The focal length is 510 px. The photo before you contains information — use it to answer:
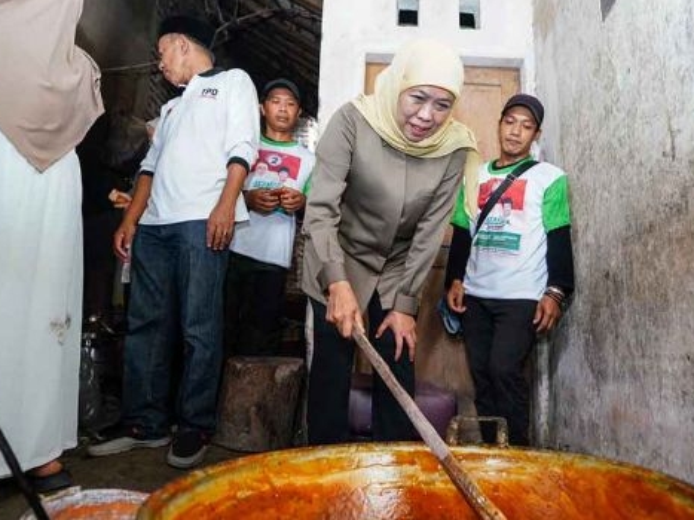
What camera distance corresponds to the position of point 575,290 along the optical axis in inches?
99.6

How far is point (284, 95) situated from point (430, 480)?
3065 millimetres

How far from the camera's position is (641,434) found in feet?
6.00

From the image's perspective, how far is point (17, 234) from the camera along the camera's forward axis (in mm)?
2031

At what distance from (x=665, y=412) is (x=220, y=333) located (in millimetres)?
1988

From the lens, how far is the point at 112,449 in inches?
101

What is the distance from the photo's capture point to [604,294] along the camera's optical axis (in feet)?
7.14

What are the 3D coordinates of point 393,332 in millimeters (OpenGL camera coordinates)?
(187, -285, -2009)

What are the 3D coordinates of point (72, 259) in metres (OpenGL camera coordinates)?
(-1.10, 0.00, -2.21)

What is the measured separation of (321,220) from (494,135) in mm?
2115

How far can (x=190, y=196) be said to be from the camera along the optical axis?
8.53 feet

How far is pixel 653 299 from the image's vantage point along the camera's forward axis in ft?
5.72

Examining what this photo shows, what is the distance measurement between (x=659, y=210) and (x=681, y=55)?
0.51 meters

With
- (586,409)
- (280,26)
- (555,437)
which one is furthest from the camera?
(280,26)

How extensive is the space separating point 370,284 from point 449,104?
2.53ft

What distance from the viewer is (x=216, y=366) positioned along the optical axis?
8.46 ft

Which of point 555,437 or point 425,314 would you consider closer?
point 555,437

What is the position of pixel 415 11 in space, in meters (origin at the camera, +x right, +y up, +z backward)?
(0.50, 1.79, -3.62)

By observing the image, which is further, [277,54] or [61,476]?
[277,54]

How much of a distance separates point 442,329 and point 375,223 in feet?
5.13

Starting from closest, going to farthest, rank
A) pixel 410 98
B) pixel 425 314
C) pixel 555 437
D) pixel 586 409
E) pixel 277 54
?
pixel 410 98
pixel 586 409
pixel 555 437
pixel 425 314
pixel 277 54

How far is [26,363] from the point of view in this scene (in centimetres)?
203

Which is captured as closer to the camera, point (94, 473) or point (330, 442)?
point (330, 442)
